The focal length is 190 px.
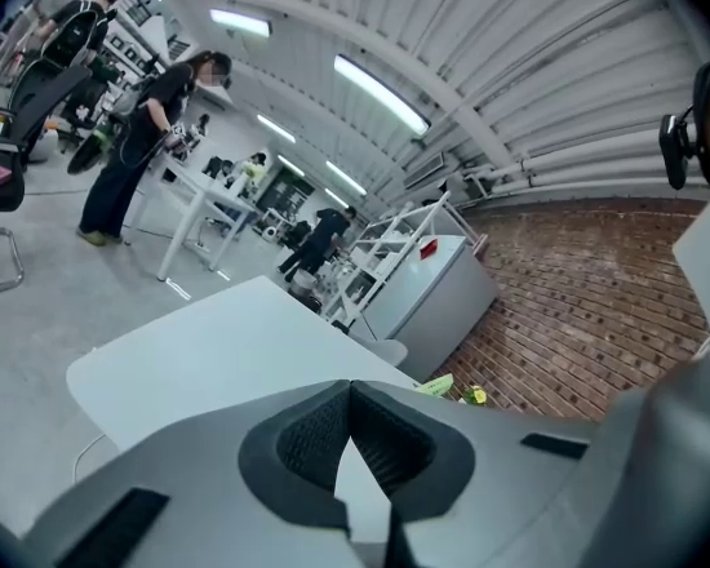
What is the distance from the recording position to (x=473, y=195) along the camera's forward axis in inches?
83.28

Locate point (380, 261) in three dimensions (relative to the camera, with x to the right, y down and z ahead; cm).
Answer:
(32.2, -29.0, 247.1)

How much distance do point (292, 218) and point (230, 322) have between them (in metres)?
4.815

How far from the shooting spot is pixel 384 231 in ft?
12.106

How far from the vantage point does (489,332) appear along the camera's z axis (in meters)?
1.223

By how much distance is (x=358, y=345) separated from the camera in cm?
71.4

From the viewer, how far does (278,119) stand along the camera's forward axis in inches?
142.35

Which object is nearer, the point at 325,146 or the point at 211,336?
the point at 211,336

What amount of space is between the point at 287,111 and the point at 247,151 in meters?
1.415

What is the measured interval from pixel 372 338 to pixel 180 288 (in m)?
1.632

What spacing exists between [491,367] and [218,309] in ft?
4.701

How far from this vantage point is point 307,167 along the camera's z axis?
14.087 ft

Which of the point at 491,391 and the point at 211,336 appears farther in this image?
the point at 491,391

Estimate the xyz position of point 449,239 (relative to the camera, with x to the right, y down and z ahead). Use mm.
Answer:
(641, -301, 1236)

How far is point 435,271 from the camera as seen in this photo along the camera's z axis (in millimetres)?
1159

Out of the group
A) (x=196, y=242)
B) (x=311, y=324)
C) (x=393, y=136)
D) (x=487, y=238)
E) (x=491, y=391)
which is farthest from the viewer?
(x=393, y=136)

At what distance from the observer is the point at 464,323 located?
1267 mm

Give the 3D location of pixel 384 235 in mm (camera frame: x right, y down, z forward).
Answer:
(391, -650, 2562)

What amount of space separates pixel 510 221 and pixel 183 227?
2.823 meters

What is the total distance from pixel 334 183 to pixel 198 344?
16.057 ft

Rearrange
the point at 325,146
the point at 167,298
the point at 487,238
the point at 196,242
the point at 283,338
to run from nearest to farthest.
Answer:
the point at 283,338 < the point at 167,298 < the point at 487,238 < the point at 196,242 < the point at 325,146

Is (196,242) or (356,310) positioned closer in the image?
(356,310)

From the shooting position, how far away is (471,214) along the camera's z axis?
2.309 m
